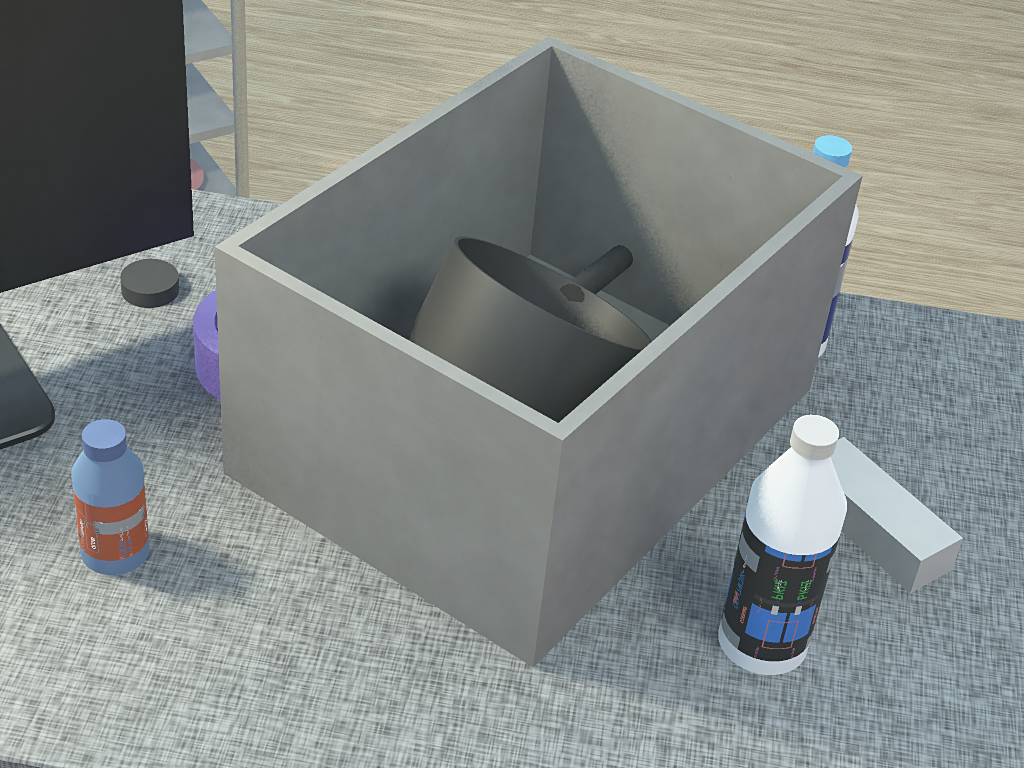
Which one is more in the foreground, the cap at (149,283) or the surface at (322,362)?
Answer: The surface at (322,362).
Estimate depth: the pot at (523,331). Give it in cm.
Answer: 128 centimeters, roughly.
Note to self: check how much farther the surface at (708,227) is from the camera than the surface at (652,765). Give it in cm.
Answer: Something like 27 centimeters.
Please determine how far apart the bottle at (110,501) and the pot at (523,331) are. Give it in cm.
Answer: Approximately 31 centimeters.
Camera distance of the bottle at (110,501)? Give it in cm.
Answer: I'd estimate 126 centimeters.
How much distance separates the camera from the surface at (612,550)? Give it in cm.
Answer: It's about 130 centimeters away.
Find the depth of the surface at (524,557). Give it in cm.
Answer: Its depth is about 122 centimeters.
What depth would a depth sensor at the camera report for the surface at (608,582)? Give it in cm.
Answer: About 133 centimeters from the camera.
